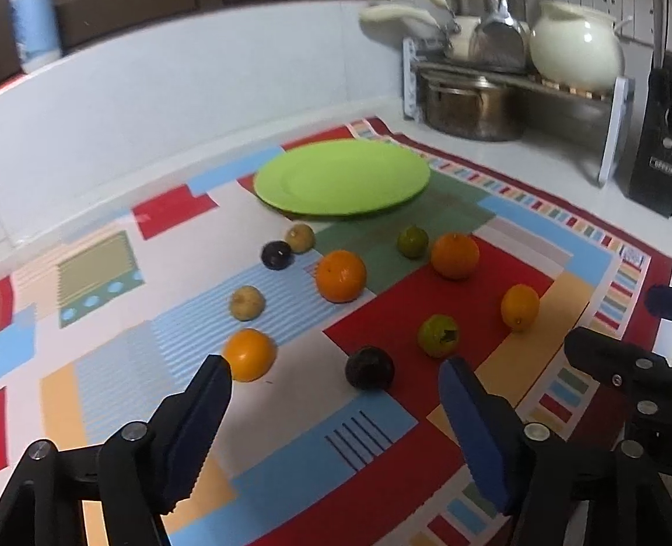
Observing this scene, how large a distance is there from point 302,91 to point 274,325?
0.42 m

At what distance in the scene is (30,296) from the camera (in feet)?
1.07

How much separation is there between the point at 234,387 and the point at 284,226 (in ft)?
0.67

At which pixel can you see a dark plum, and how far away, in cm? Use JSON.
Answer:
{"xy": [370, 366], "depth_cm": 21.3}

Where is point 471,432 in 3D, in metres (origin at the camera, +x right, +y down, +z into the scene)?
(0.036, 0.042, 0.083)

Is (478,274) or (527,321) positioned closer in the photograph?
(527,321)

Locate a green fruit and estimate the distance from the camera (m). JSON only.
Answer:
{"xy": [438, 336], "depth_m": 0.224}

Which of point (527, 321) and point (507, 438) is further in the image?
point (527, 321)

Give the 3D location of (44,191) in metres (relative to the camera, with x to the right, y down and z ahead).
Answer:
(-0.388, -0.107, 0.350)

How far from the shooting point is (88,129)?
356 millimetres

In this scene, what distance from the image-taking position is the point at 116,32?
0.35 meters

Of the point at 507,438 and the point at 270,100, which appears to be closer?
the point at 507,438

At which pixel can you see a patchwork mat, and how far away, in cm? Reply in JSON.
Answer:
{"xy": [106, 397], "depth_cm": 22.4}

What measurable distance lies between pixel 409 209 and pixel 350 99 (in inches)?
12.40

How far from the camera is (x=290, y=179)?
0.46 meters

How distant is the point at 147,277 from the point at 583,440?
40.2 cm

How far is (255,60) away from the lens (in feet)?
1.48

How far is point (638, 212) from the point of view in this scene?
0.36m

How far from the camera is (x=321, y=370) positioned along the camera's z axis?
0.24 metres

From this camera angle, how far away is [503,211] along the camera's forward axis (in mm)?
379

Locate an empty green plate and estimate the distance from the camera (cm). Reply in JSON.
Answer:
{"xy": [340, 175], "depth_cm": 46.3}
